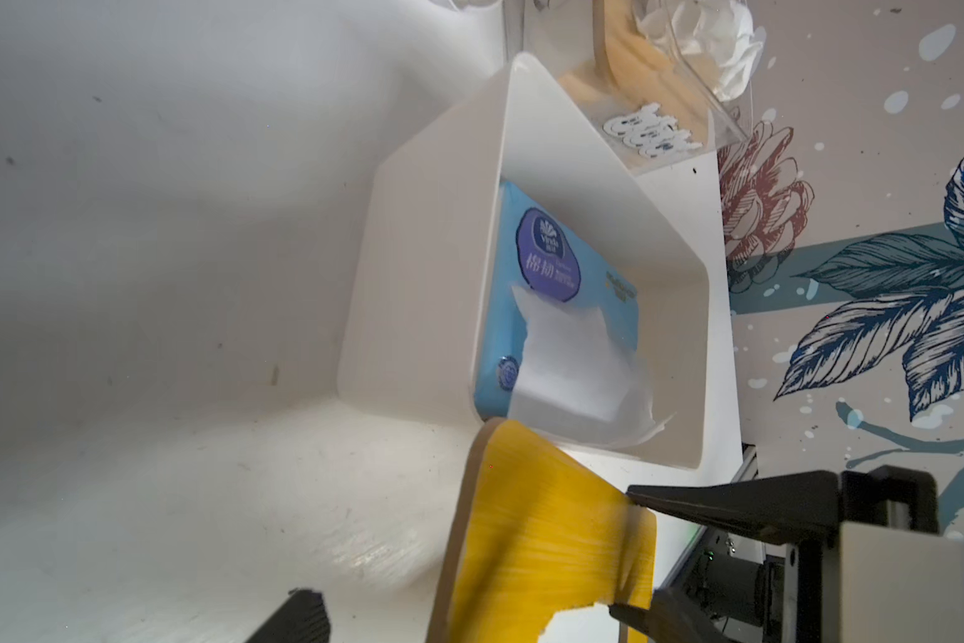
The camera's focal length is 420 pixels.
[INFO] L/R offset from the jaws to the tissue paper at pixel (713, 24): right: 0.12 m
[INFO] remaining fingertip advance to the tissue paper at pixel (713, 24): 0.22 m
[INFO] the tissue box at pixel (545, 259) vert. offset from the tool axis, wrist cam: up: 0.04 m
[INFO] wrist-cam vertical offset from the gripper axis to the tissue paper at pixel (713, 24): up: 0.14 m
